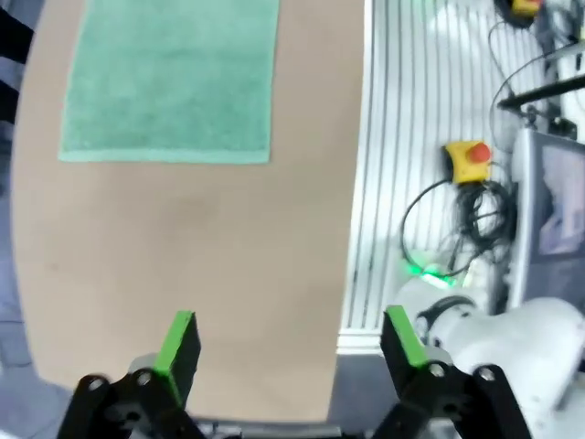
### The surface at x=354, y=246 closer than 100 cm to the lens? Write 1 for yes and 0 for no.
1

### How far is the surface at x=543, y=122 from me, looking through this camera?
59.1 cm

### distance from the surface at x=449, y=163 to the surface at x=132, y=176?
59.0 cm

